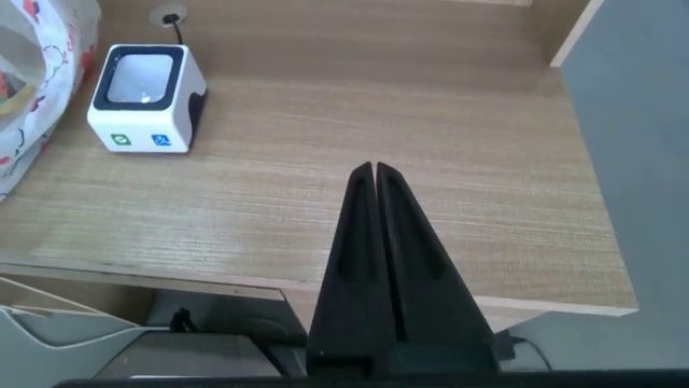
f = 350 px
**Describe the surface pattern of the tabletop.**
Light wood grain

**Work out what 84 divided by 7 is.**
12

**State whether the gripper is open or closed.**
Closed

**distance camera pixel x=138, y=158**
About 0.397 m.

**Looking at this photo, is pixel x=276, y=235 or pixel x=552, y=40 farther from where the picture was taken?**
Pixel x=552, y=40 is deeper.

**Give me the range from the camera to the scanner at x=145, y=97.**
About 0.372 m.

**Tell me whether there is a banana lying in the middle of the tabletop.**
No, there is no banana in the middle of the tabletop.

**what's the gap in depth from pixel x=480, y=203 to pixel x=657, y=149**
Something like 0.983 m.

